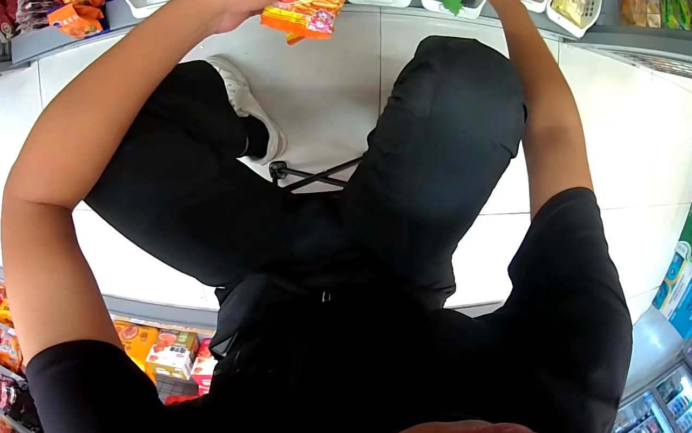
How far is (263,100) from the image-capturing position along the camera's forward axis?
73.4cm

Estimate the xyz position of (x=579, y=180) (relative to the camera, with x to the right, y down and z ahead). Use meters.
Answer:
(0.244, -0.031, 0.281)

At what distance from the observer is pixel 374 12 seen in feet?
2.033

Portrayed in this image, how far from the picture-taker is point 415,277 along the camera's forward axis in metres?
0.461

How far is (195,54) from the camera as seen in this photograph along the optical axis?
613 mm

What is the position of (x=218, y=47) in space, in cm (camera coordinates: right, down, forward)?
(-28.0, -37.2, 62.5)

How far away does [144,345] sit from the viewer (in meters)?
0.799

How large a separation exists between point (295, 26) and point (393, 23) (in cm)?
42.1

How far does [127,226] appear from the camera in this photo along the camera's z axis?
1.040 feet

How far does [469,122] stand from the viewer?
233mm

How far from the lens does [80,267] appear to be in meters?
0.200

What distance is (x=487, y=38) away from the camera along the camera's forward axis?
657 millimetres

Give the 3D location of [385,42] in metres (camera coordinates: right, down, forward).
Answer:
(0.092, -0.378, 0.651)

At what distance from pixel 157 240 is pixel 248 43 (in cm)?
51.0
